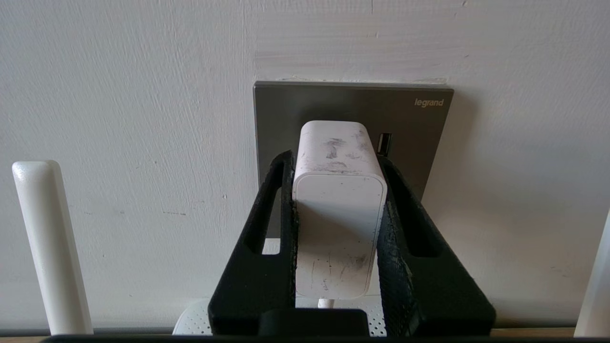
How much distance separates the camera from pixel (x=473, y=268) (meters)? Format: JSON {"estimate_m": 0.210}
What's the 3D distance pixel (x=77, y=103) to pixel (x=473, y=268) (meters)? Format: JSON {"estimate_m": 0.251}
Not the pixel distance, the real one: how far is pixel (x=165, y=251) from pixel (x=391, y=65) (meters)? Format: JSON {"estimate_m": 0.170}
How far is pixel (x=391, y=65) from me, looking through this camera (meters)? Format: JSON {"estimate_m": 0.140}
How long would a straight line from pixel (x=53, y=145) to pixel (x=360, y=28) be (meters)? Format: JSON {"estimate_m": 0.160}
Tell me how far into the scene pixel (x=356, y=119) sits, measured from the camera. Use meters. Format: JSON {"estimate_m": 0.142}
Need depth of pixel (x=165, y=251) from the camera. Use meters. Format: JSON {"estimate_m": 0.196}
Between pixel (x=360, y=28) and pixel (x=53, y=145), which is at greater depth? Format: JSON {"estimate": "pixel (x=53, y=145)"}
